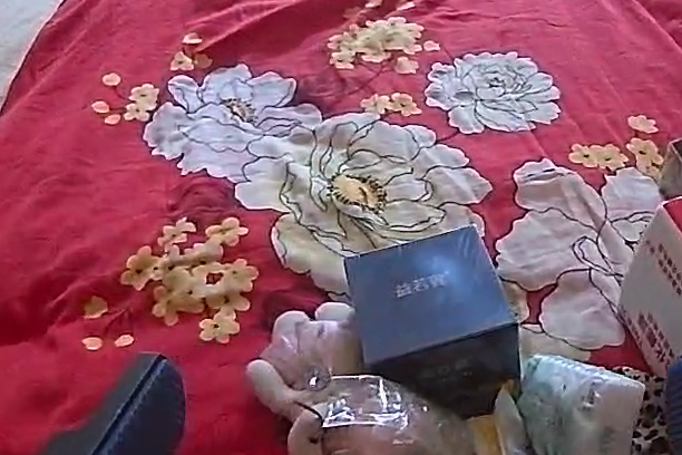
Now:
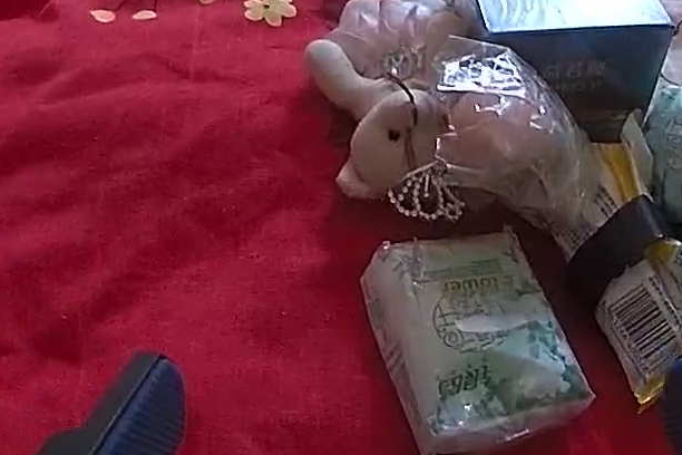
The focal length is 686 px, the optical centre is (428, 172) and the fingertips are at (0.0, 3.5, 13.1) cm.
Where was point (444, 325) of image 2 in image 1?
out of view
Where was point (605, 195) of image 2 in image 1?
out of view
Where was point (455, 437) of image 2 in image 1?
out of view
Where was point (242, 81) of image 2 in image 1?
[204, 397]
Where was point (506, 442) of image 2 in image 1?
out of view
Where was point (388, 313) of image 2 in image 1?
out of view
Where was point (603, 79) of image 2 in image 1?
[472, 368]
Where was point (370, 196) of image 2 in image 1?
out of view
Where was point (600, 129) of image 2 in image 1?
[480, 402]
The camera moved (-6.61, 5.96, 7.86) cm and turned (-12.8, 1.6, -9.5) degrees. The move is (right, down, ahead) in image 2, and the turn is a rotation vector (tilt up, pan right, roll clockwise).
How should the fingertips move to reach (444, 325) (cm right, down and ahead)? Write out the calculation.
Match in image 1: out of view, so can't triangulate
Estimated depth ~ 20.9 cm
Right of the camera = (x - centre x) * depth / focal length = (444 - 428) * 20.9 / 686 = 0.5 cm
Down from the camera = (y - centre y) * depth / focal length = (325 - 172) * 20.9 / 686 = 4.7 cm
Offset = (right, down, depth) - fingertips = (0.5, 4.7, 20.9) - (0.0, 3.5, 13.1) = (0.5, 1.2, 7.8) cm
Is that point where the fingertips would close? no
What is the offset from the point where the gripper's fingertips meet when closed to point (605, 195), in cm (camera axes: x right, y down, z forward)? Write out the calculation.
Match in image 1: out of view, so can't triangulate
Estimated depth ~ 24.6 cm
Right of the camera ~ 6.5 cm
Down from the camera ~ 0.9 cm
Offset = (right, down, depth) - fingertips = (6.5, 0.9, 24.6) - (0.0, 3.5, 13.1) = (6.5, -2.6, 11.5) cm
Is that point where the fingertips would close? no
